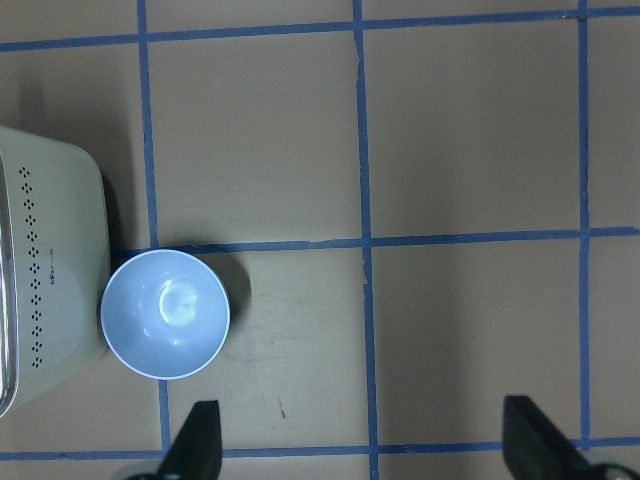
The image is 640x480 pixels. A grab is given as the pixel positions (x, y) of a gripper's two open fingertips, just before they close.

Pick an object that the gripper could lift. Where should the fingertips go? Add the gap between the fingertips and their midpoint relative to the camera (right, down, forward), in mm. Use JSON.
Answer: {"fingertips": [[97, 306], [159, 306]], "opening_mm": 69, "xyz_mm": [-212, 71, 507]}

